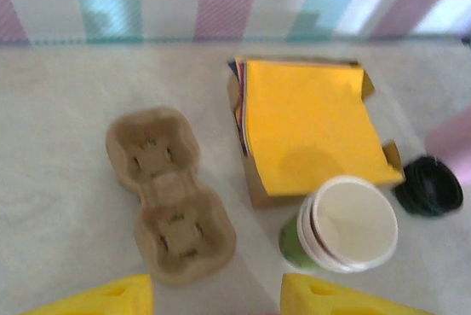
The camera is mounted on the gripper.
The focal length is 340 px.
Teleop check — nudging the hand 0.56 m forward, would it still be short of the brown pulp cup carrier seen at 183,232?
nope

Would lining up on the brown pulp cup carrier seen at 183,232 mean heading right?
nope

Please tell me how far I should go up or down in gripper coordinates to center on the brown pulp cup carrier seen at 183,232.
0.184 m down

